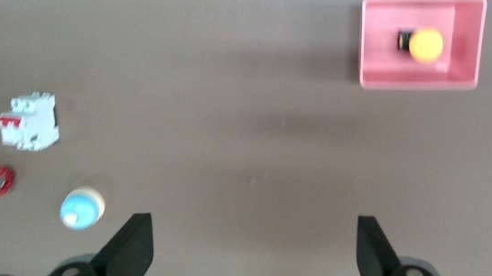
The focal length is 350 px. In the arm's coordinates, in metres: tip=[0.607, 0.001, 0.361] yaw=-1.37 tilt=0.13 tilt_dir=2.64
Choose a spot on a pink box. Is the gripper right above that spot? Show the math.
Pink box: pixel (456, 14)
Where the gripper would land: (292, 85)
Error right in the image ≈ 0.224 m
Error up in the image ≈ 0.099 m
Image right, in the arm's axes = (cos(yaw), sin(yaw)) = (cos(-1.37), sin(-1.37)) = (0.199, -0.980)
Image up, in the arm's axes = (-sin(yaw), cos(yaw)) = (0.980, 0.199)
Move = error right * image right + error up * image up = 0.224 * (0.199, -0.980) + 0.099 * (0.980, 0.199) = (0.142, -0.200) m
Goal = tip + move = (0.607, 0.001) + (0.142, -0.200) = (0.749, -0.199) m
Length of the move = sqrt(0.142^2 + (-0.200)^2) = 0.245 m
Lined up (within 0.02 m)? 0.245 >= 0.02, so no
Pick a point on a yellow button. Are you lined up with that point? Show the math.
Yellow button: pixel (426, 41)
Where the gripper would land: (292, 85)
Error right in the image ≈ 0.162 m
Error up in the image ≈ 0.068 m
Image right, in the arm's axes = (cos(yaw), sin(yaw)) = (cos(-1.37), sin(-1.37)) = (0.199, -0.980)
Image up, in the arm's axes = (-sin(yaw), cos(yaw)) = (0.980, 0.199)
Move = error right * image right + error up * image up = 0.162 * (0.199, -0.980) + 0.068 * (0.980, 0.199) = (0.099, -0.145) m
Goal = tip + move = (0.607, 0.001) + (0.099, -0.145) = (0.706, -0.144) m
Length of the move = sqrt(0.099^2 + (-0.145)^2) = 0.176 m
Lined up (within 0.02 m)? 0.176 >= 0.02, so no
